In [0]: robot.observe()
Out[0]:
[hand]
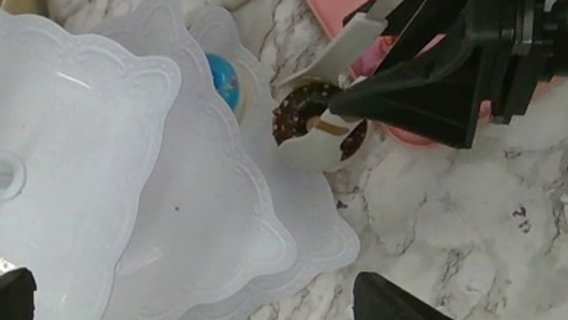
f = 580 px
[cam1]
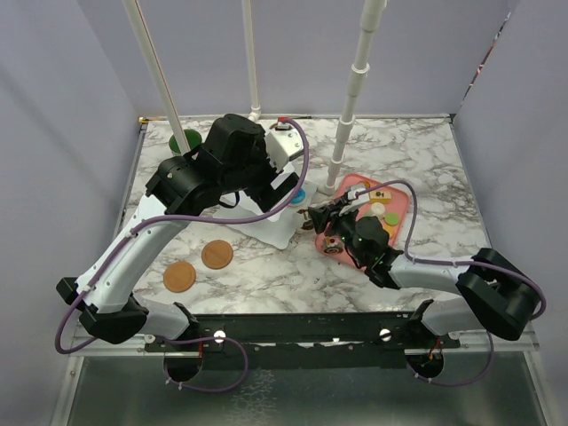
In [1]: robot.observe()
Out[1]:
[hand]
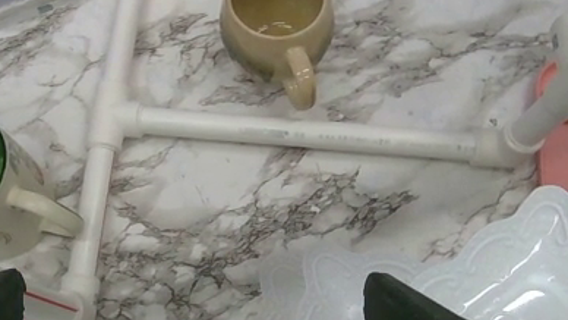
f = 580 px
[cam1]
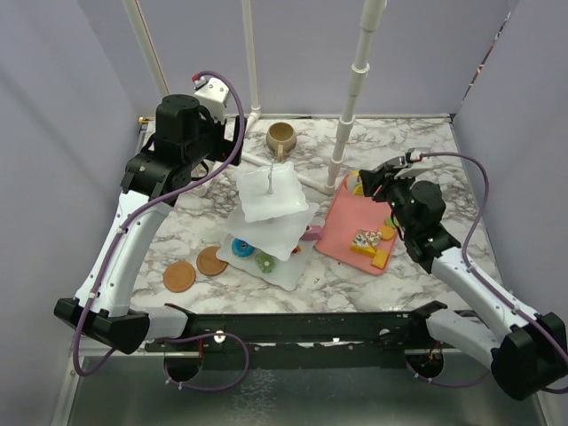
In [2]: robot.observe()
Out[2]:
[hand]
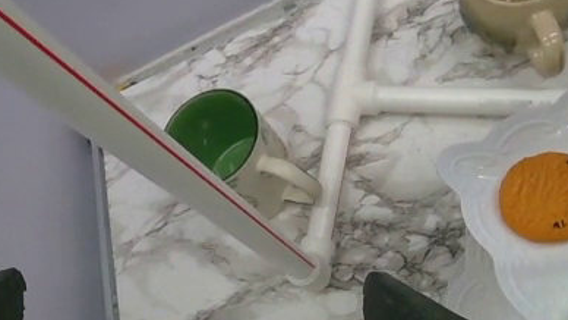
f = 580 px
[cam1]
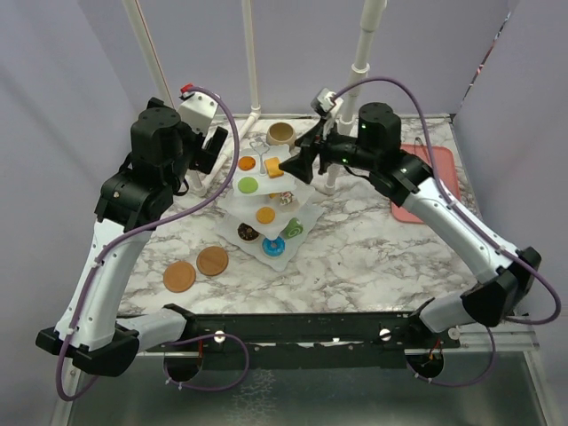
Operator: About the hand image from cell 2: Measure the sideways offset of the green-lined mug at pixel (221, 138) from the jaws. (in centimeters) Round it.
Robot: 1 centimetre right
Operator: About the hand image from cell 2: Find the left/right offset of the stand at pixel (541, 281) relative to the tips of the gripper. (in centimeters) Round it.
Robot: 15 centimetres right
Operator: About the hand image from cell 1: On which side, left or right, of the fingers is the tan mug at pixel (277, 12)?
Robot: right
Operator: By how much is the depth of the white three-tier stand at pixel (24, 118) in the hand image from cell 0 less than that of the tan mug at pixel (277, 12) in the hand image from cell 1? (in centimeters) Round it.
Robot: 26 centimetres
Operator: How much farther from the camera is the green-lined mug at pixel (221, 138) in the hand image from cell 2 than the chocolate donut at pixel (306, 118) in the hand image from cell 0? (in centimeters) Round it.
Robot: 19 centimetres
